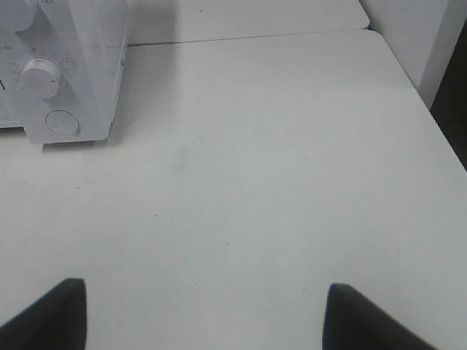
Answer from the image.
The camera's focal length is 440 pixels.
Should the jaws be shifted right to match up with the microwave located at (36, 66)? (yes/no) No
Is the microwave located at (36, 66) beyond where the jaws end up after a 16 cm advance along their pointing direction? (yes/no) Yes
